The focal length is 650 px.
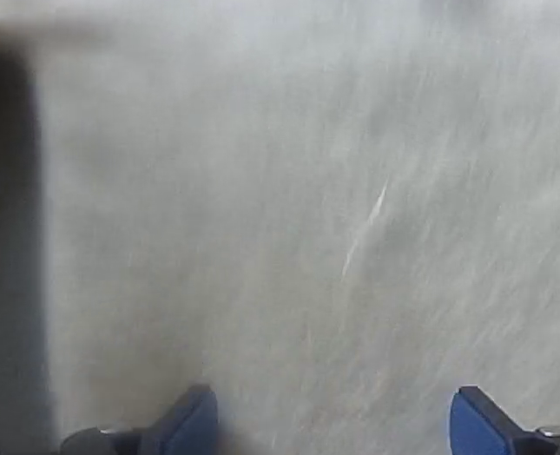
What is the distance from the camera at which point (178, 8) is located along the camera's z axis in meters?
0.26

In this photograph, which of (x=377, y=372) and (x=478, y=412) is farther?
(x=377, y=372)

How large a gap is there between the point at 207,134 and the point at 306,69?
0.05 meters

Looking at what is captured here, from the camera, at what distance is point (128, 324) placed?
18.0 cm

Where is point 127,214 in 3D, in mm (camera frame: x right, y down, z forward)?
(-47, -4, 199)

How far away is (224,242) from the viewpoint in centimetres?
19.1

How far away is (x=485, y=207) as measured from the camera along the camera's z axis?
207 mm

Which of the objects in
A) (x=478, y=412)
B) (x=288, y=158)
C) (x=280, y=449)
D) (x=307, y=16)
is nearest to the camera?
(x=478, y=412)

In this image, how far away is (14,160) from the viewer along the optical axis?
0.826ft

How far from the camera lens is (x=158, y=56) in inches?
9.50

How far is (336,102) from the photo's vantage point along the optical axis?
224mm

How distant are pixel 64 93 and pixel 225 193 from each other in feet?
0.27

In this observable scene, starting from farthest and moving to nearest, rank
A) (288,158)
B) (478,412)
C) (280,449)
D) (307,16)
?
(307,16), (288,158), (280,449), (478,412)

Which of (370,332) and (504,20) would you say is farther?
(504,20)

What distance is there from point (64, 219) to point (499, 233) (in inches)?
5.49

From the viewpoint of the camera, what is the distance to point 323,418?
0.551ft

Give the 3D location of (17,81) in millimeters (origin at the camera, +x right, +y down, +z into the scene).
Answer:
(-120, -67, 277)

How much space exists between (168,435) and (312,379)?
2.76 inches

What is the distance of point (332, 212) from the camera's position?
0.20m

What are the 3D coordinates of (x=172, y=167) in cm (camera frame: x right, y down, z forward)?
(-3.5, -1.9, 20.8)

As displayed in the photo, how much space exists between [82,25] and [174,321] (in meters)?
0.14

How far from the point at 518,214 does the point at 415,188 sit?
36mm

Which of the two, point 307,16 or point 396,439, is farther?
point 307,16
